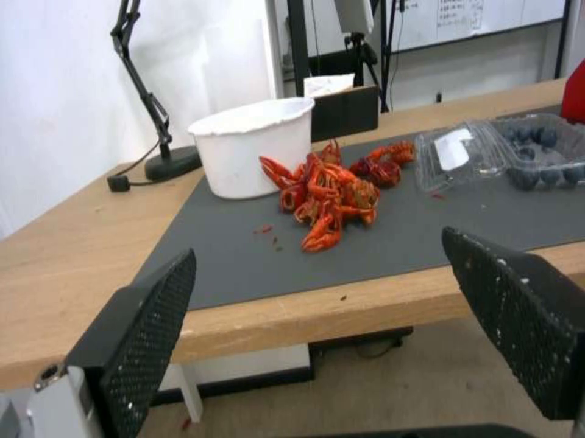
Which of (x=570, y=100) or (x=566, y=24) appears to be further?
(x=566, y=24)

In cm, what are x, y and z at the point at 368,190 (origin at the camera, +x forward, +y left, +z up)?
(34.8, -9.0, 2.8)

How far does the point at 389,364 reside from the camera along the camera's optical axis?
1186 millimetres

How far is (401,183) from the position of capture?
0.433 m

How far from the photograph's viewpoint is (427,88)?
2.832 m

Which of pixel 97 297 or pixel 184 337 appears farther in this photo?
pixel 97 297

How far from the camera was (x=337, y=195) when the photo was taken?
36.6cm

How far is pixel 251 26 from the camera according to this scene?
2.525 feet

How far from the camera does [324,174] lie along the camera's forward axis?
406 mm

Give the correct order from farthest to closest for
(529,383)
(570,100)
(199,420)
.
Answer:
(199,420)
(570,100)
(529,383)

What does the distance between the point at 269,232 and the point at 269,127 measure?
0.126 metres

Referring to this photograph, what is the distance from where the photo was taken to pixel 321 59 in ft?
8.778

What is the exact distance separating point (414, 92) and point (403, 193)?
2785 mm

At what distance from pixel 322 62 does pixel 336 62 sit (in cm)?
15.0

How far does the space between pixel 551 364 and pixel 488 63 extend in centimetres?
345.8

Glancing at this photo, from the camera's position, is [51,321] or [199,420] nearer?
[51,321]

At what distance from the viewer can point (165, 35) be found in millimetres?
785

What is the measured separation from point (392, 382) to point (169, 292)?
119.5 cm

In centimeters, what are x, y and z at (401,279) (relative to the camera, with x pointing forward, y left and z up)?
(26.9, -10.0, -4.0)

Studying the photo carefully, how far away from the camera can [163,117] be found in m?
0.719

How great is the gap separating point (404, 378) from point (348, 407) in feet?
0.776

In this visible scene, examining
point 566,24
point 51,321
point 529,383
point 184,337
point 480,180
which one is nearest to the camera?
point 529,383

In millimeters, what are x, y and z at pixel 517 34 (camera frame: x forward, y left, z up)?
(2714, -2082, 1300)
